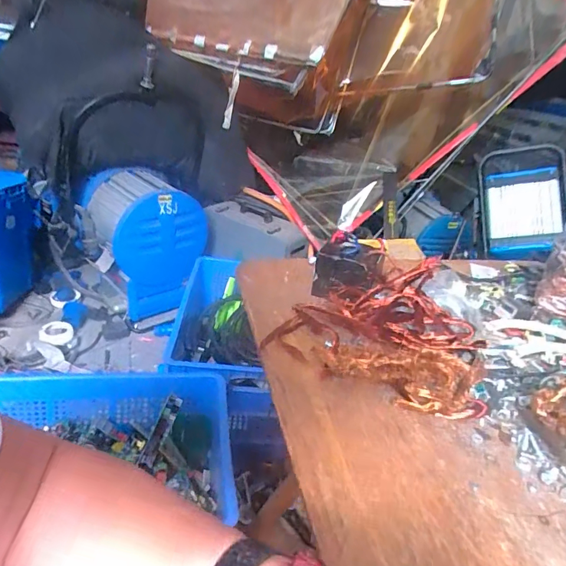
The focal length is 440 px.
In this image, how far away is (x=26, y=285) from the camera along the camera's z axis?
1744 mm

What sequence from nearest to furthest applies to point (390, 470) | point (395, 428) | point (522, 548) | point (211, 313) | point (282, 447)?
point (522, 548), point (390, 470), point (395, 428), point (282, 447), point (211, 313)

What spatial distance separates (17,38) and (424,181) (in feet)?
4.660

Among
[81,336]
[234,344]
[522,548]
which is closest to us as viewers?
[522,548]

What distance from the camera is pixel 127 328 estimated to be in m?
1.615

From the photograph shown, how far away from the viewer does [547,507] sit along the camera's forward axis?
0.357m

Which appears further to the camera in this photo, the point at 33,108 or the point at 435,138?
the point at 435,138

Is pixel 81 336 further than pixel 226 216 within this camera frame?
No

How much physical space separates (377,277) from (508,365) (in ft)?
0.603

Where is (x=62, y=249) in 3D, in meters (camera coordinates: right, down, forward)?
(-0.821, -0.124, 1.626)

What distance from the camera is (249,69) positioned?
1176 millimetres

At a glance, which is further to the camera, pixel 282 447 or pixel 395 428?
pixel 282 447

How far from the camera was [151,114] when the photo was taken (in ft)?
4.493

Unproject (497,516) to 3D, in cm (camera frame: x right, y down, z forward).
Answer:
(16.9, 18.4, 34.3)

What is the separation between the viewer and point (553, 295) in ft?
1.958

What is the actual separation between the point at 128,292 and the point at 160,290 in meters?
0.123

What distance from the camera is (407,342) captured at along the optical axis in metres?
0.498

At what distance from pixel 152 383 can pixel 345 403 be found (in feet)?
2.132

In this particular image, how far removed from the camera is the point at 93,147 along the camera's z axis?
139.5 cm

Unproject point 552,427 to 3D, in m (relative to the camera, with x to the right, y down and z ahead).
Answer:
(0.241, 0.129, 0.391)

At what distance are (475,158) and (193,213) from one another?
1.297 m

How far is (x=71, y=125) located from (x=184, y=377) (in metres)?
0.896

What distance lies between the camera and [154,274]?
1574mm
